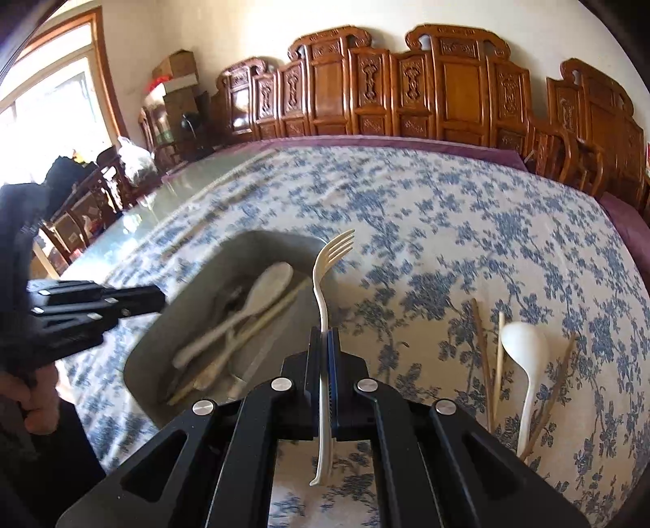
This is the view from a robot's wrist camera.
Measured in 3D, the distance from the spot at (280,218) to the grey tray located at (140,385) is 30.5 cm.
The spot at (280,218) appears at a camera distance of 38.3 cm.
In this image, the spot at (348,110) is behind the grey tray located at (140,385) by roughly 96.3 cm.
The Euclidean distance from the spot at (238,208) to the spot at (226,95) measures 166.8 cm.
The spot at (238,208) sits 44.5 cm from the camera.
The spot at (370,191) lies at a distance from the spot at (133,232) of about 57.9 cm.
